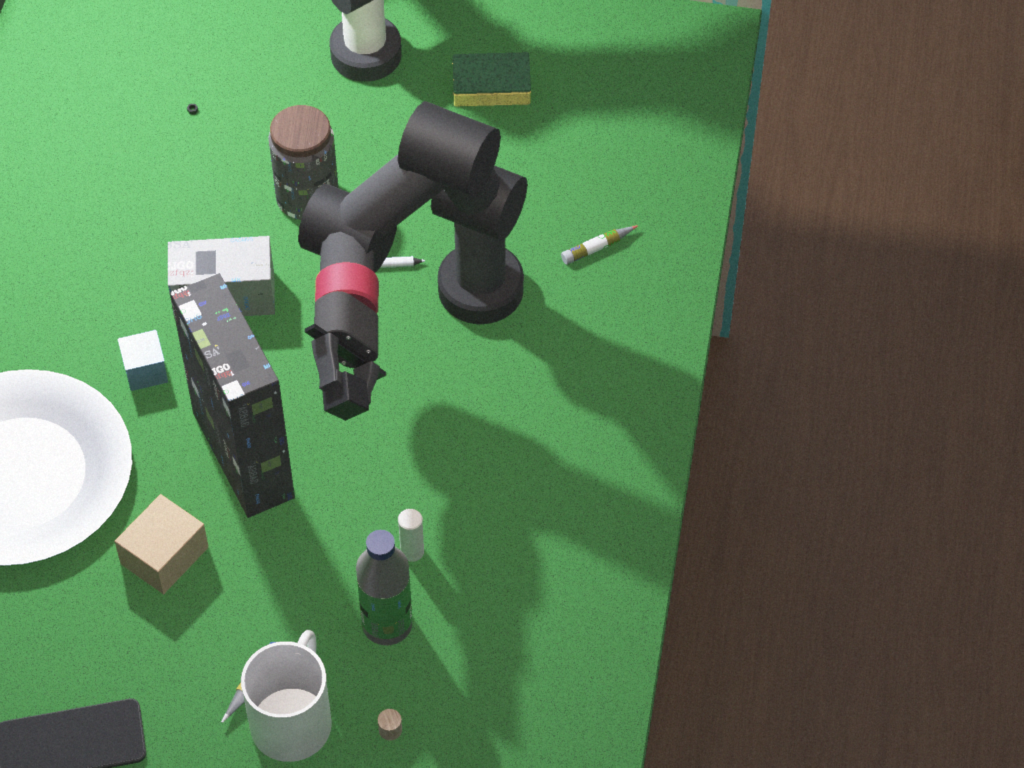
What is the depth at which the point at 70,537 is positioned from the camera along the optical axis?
9.307 feet

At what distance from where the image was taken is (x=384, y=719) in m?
2.70

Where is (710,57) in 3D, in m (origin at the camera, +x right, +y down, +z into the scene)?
(0.257, -0.423, 3.258)

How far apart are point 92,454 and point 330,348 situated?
0.38 meters

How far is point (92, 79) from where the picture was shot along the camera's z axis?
10.620ft

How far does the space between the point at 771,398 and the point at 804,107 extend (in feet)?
1.93

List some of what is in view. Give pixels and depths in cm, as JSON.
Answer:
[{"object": "marker", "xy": [595, 244], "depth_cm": 307.1}, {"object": "cylinder", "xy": [389, 724], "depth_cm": 270.0}]

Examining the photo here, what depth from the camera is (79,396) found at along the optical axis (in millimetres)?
2944

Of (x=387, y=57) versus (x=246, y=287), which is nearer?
(x=246, y=287)

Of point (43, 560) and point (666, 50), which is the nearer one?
point (43, 560)

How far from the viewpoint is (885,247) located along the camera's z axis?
402.6 cm

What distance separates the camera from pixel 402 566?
268.0 cm

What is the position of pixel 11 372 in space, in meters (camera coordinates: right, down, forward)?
(-0.588, -0.014, 2.957)

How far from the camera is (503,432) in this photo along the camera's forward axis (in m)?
2.94

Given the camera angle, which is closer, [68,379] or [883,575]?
[68,379]

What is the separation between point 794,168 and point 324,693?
1751mm

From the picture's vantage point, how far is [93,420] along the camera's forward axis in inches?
115.35

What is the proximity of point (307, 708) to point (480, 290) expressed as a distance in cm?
61.2
